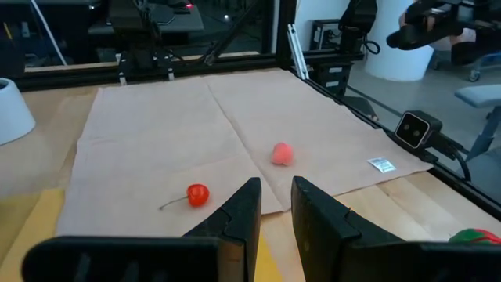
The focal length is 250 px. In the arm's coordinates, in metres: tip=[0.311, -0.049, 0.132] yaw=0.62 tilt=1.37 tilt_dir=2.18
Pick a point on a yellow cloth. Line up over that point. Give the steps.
Yellow cloth: pixel (30, 211)
Where the gripper would land: below the image
Offset right in the image ≈ -0.248 m
Offset up in the image ≈ 0.109 m
Image right, in the arm's axes = (cos(yaw), sin(yaw)) = (cos(0.62), sin(0.62)) = (0.814, 0.581)
Image up, in the arm's axes = (-sin(yaw), cos(yaw)) = (-0.581, 0.814)
Move = offset right × image right + offset up × image up = -0.248 × (0.814, 0.581) + 0.109 × (-0.581, 0.814) = (-0.265, -0.055) m
Target = tip + move = (0.311, -0.049) + (-0.265, -0.055) = (0.046, -0.104) m
Distance to move = √((-0.265)² + (-0.055)²) = 0.271 m
Lined up before the move (within 0.02 m)? 0.271 ≥ 0.02, so no
